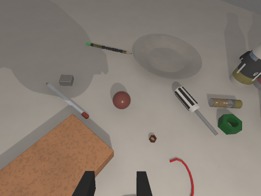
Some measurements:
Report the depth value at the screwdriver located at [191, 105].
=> 33 centimeters
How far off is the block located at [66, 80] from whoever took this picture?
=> 35 centimeters
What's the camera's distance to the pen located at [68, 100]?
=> 33 centimeters
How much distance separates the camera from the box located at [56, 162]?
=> 23 centimeters
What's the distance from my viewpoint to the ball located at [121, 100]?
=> 31 centimeters
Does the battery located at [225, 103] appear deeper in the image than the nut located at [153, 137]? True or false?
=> True
